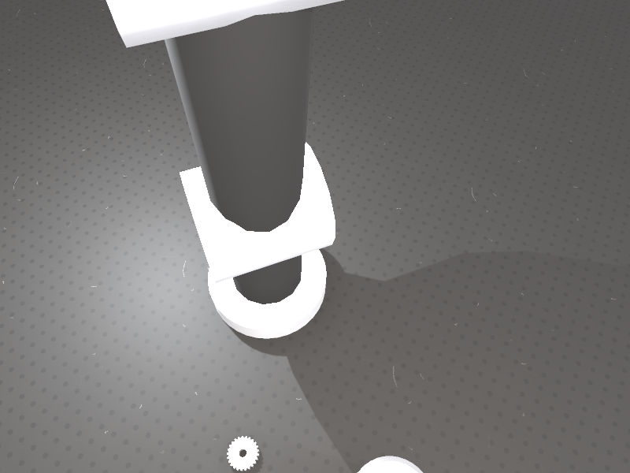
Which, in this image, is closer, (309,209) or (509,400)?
(309,209)

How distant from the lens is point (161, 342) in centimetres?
54.1

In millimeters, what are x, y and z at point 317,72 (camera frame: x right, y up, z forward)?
(5, 270, 783)

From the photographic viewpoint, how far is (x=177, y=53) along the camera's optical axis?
23.6 centimetres

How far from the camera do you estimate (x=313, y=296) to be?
536 mm

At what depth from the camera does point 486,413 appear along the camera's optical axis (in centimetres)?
50.7

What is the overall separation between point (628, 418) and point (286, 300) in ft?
1.266

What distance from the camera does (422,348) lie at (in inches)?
21.37

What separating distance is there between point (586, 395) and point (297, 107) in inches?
18.10

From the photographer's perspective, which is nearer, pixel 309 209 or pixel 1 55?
pixel 309 209

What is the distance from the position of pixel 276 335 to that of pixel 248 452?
0.122 m

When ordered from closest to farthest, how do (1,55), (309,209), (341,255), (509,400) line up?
(309,209) → (509,400) → (341,255) → (1,55)

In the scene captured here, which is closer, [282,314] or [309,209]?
[309,209]

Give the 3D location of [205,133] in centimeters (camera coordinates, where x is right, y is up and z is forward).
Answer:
(-6.5, 6.1, 28.4)

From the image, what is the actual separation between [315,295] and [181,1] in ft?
1.298

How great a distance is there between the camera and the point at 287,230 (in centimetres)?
40.2

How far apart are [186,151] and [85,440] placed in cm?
39.1

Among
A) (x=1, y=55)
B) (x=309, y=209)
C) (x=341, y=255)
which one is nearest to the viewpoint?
(x=309, y=209)

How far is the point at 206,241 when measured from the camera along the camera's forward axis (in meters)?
0.385

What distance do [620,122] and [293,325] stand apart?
0.602m

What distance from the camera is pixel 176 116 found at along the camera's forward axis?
726mm

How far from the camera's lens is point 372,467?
367mm

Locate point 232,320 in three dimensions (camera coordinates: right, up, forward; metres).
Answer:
(-0.090, -0.092, 0.523)
